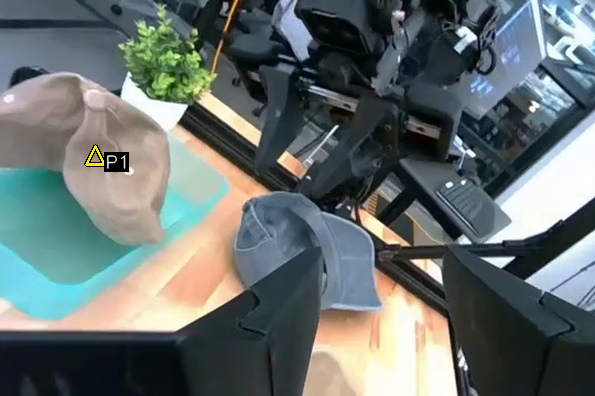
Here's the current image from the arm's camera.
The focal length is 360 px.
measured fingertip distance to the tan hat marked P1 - 309 mm
